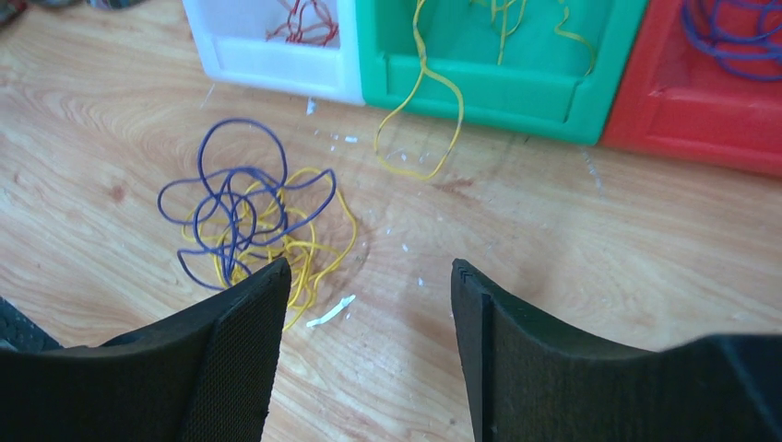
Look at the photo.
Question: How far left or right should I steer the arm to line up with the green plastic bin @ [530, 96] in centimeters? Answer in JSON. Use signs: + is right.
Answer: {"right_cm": 7.1}

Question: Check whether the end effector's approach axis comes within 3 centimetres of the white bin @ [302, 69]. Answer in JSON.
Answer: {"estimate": false}

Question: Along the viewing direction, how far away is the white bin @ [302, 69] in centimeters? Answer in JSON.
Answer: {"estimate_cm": 22.8}

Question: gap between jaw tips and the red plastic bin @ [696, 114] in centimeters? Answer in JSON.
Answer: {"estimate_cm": 14.2}

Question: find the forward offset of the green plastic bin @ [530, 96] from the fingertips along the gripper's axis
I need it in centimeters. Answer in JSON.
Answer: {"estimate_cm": 7.8}

